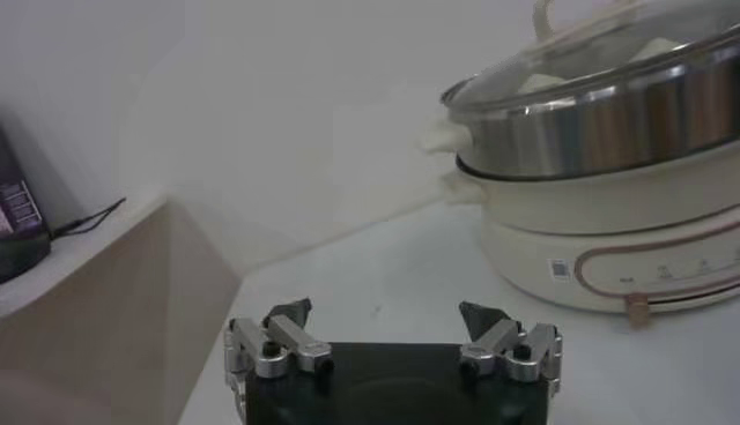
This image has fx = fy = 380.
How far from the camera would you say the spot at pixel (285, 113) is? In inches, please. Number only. 25.7
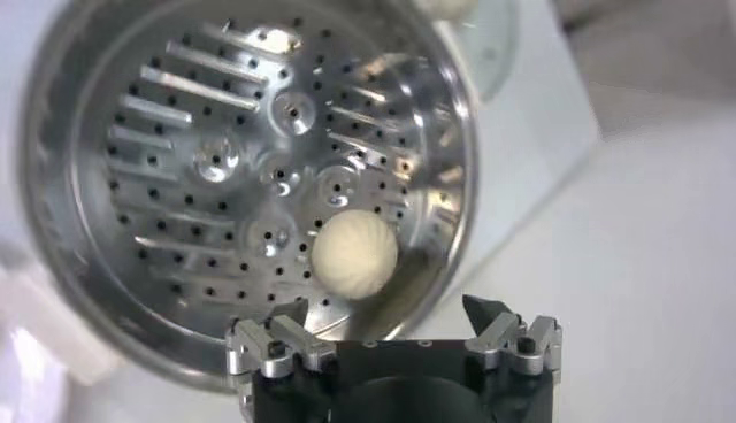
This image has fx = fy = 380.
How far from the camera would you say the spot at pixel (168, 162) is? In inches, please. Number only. 11.1
